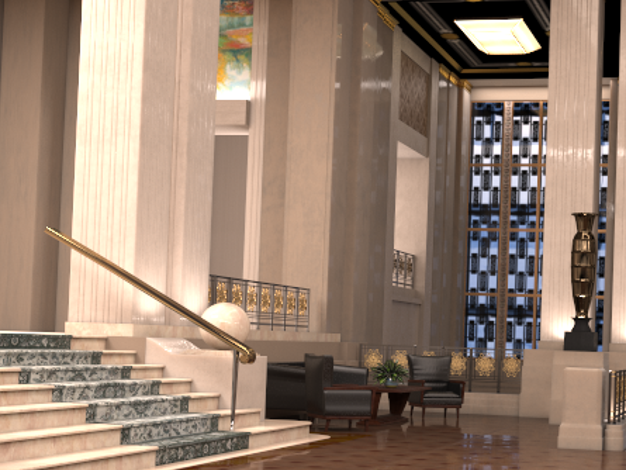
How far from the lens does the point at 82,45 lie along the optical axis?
42.6ft

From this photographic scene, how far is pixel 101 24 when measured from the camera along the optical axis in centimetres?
1292

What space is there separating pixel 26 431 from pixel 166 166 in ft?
15.8

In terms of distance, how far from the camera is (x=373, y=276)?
1989 centimetres

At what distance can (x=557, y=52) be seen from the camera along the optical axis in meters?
17.8

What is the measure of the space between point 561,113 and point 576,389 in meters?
6.60

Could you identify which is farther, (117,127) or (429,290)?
(429,290)

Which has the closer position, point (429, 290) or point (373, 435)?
point (373, 435)

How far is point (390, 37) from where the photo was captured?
68.1 feet

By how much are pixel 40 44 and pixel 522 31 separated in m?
7.89

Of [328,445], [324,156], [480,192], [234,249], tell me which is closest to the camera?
[328,445]

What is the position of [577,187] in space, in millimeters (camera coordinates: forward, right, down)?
(17536, 3787, -682)

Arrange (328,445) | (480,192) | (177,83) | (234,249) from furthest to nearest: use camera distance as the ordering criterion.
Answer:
1. (234,249)
2. (480,192)
3. (177,83)
4. (328,445)

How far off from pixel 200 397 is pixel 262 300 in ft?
15.0

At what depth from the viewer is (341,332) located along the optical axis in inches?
730

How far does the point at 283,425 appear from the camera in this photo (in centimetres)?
1216

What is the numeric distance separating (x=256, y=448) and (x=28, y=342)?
7.23ft

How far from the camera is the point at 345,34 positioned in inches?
732

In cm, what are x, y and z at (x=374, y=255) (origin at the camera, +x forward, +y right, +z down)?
(2005, 101, 33)

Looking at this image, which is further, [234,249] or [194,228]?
[234,249]

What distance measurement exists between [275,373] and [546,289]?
4.76 meters

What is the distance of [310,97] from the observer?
18.3 m

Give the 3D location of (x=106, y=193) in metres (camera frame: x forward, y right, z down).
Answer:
(12.73, -2.03, -0.40)
